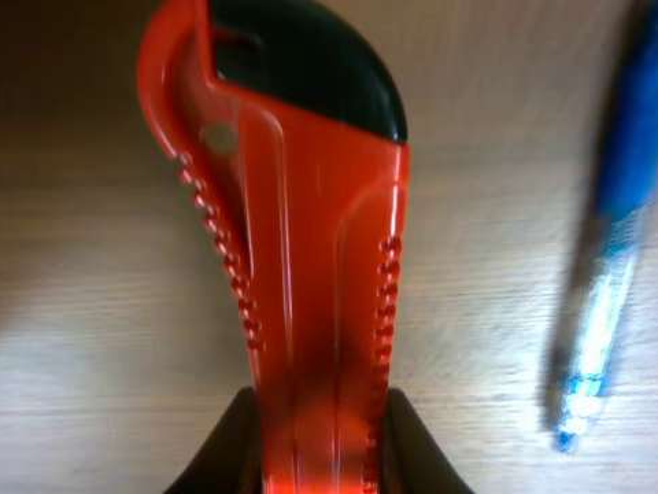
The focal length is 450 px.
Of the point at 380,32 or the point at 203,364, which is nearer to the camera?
the point at 380,32

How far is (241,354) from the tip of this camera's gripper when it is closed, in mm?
73

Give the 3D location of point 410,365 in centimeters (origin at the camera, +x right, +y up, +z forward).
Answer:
(2.9, -4.2, 16.0)

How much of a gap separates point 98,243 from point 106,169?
0.026 metres

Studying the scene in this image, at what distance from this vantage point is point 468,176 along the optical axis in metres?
0.135

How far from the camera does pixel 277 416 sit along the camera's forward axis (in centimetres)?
7.8

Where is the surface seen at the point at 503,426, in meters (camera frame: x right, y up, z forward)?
(0.066, -0.067, 0.167)

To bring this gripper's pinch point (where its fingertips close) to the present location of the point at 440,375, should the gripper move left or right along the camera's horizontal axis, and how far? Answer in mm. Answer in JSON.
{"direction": "right", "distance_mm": 42}

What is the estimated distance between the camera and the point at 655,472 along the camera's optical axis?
17.2 centimetres

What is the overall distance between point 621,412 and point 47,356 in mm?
214

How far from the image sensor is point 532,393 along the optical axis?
16.2 centimetres

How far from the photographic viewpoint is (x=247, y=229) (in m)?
0.070

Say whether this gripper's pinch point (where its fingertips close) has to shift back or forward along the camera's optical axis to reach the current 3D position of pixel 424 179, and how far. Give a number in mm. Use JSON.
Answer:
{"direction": "forward", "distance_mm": 41}

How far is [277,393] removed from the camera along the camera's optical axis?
7.7 centimetres

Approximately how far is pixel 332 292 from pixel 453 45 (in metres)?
0.088

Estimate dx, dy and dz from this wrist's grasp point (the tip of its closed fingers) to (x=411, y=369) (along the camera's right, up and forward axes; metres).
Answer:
(0.031, -0.010, 0.066)

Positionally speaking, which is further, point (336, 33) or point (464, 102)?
point (464, 102)

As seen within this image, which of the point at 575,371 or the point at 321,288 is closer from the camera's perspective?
the point at 321,288

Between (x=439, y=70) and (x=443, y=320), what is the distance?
0.080 m

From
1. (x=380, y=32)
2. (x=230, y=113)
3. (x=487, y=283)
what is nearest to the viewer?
(x=230, y=113)

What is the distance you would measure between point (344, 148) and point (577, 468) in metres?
0.174

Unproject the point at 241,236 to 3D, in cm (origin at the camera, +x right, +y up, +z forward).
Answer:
(-1.4, 0.2, 7.1)

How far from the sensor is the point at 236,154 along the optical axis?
0.224 feet

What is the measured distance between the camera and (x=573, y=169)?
0.133 m

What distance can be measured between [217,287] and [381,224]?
0.096 meters

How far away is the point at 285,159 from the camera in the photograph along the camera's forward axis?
0.066m

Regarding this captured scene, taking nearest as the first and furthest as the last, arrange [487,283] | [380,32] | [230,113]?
[230,113] < [380,32] < [487,283]
